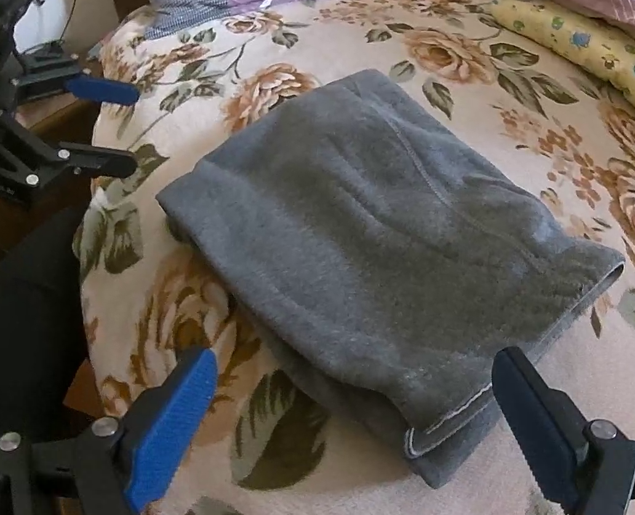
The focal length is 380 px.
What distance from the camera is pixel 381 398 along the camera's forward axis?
0.167 m

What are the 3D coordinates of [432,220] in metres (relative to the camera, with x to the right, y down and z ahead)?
(0.074, -0.023, 0.234)

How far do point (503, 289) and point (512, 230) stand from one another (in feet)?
0.137

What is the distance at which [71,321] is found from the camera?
31.8cm

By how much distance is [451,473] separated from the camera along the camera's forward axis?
0.518 feet

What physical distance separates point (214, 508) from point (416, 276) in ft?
0.620

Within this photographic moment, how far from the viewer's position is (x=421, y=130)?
0.902 feet

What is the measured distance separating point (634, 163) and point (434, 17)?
43.5 centimetres

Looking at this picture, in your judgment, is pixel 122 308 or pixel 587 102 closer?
pixel 122 308

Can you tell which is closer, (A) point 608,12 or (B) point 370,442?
(B) point 370,442

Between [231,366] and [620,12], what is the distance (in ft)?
2.067

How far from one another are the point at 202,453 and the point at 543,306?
0.215 metres

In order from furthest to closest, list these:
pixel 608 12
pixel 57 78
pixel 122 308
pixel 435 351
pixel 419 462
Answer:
1. pixel 608 12
2. pixel 122 308
3. pixel 57 78
4. pixel 435 351
5. pixel 419 462

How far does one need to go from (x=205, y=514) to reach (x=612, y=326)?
0.318 m

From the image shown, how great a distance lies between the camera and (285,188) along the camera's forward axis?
0.923 feet

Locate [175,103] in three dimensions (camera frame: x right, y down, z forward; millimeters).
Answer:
(-186, -194, 432)

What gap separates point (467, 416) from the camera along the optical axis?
151mm

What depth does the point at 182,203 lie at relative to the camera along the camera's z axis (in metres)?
0.272

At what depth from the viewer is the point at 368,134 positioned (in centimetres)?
27.3

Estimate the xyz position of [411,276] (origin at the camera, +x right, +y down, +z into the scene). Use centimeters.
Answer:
(5.6, 1.2, 21.9)

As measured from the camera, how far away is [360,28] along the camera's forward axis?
543mm

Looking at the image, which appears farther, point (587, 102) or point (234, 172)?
point (587, 102)

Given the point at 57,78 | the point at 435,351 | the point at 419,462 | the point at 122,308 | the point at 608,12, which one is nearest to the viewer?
the point at 419,462
